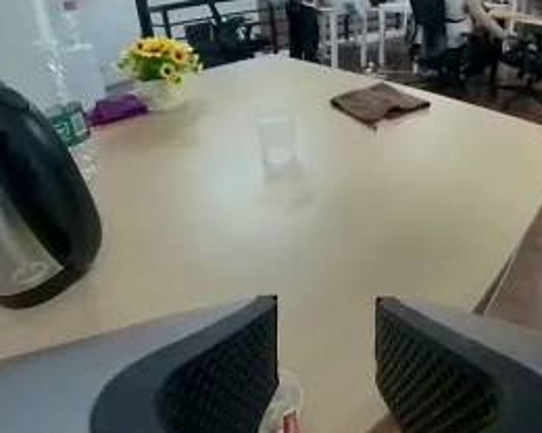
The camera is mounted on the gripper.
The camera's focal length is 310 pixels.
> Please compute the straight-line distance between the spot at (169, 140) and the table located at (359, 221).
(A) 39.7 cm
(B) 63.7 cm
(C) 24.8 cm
A
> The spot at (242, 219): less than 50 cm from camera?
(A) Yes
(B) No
A
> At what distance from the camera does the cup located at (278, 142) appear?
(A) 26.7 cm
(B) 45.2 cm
B
